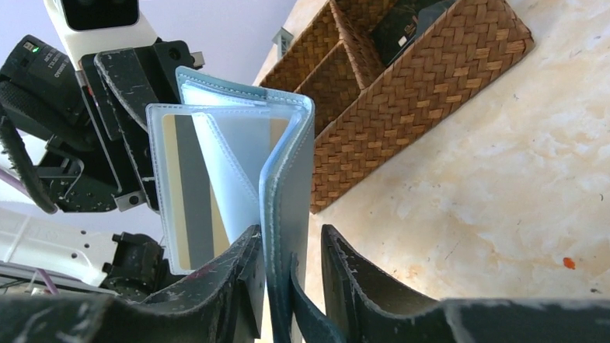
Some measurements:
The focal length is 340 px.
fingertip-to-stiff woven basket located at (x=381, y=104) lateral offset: Right: 70mm.
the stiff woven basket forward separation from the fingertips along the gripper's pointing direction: 146mm.
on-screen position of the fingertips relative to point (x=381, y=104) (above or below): Below.
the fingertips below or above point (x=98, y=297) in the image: Above.
